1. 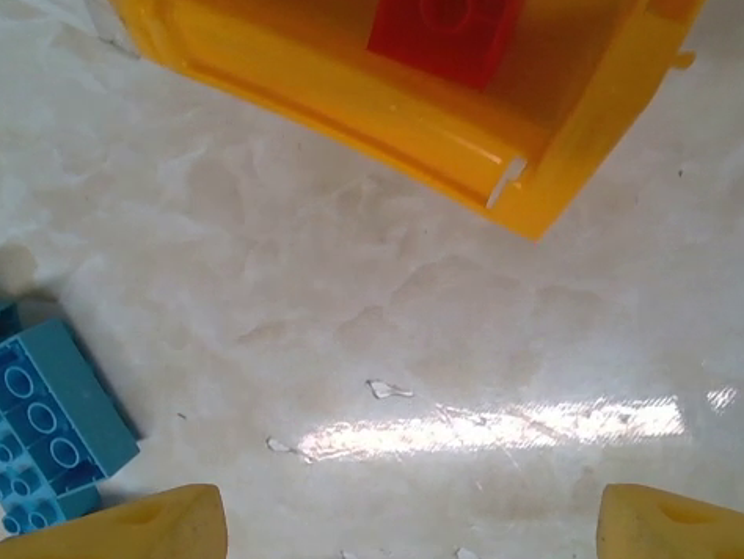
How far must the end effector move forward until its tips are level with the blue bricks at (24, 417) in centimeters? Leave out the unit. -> 12.5
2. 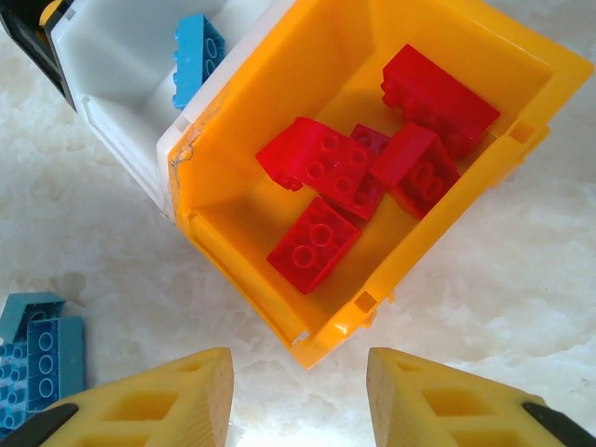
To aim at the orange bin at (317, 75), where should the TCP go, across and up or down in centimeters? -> right: 1.1 / up: 6.0
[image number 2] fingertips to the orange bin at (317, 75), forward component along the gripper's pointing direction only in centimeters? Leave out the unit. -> 15.1
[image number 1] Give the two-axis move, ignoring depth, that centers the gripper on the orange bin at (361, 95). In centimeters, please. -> left: 1.1 / up: 4.9
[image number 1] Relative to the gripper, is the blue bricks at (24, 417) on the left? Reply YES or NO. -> YES
